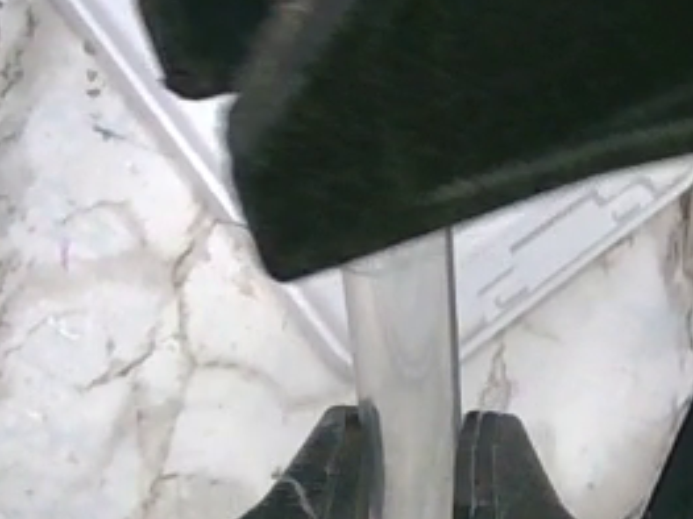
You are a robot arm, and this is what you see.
What depth would a depth sensor at the camera report for the spot at pixel 465,156, in inches? Roughly is fine. 3 in
what is distance between the spot at pixel 583,483 and the spot at pixel 412,9
[inches] Roughly is fine. 15 in
camera to the spot at pixel 412,9 distance pls
[inches] Roughly is fine. 3 in
What's the depth to the spot at pixel 159,201, in inches? Roughly is fine. 17 in
From this vantage point, how far off is the spot at pixel 583,483, in inches? Roughly is fine. 17 in
Guess how far the spot at pixel 573,446 is from the lens. [inches] Roughly is fine. 17 in
